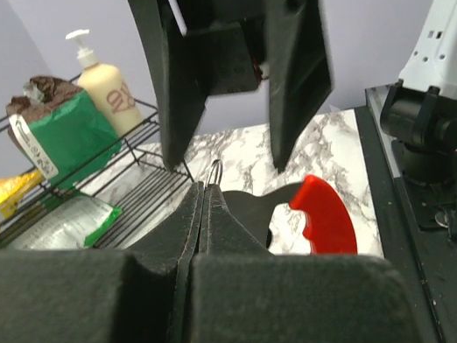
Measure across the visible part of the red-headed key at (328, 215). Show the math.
Real size ≈ 2.2 cm
Edges: (306, 227), (345, 208)
Apparent size = √((345 − 306)² + (227 − 208)²) = 43 px
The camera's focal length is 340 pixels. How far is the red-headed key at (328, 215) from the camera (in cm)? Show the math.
Depth = focal length × real size / apparent size = 340 × 2.2 / 43 = 17.4 cm
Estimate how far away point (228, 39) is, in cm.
21.4
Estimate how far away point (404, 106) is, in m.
0.429
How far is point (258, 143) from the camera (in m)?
0.731
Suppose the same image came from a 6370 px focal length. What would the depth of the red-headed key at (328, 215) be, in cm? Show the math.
Depth = focal length × real size / apparent size = 6370 × 2.2 / 43 = 325.9 cm
